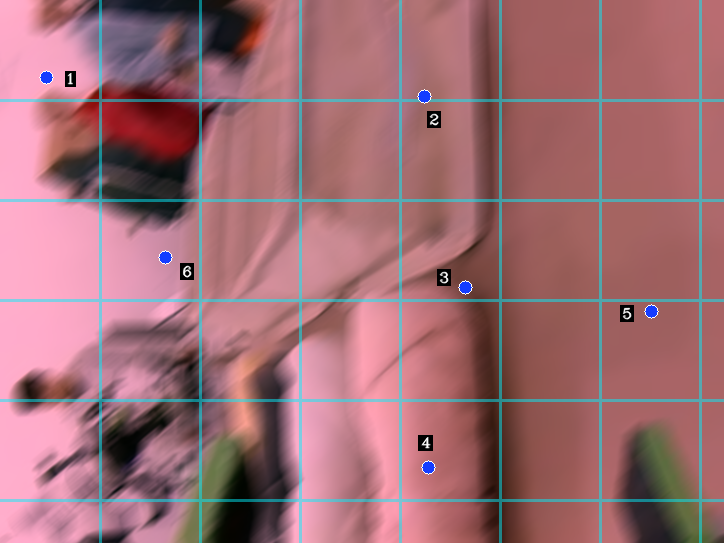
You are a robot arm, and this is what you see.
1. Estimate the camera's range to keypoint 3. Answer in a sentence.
The estimated depth of keypoint 3 from the camera is 44.2 cm.
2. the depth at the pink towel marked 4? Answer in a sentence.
The range from the camera to the pink towel marked 4 is 36.6 cm.
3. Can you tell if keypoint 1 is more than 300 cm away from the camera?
Yes.
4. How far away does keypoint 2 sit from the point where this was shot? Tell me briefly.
Keypoint 2 appears at a camera distance of 43.6 cm.
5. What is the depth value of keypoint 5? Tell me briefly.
The camera sees keypoint 5 at a depth of 27.5 cm.
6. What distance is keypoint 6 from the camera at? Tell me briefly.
The photo places keypoint 6 at a depth of 472.8 cm.
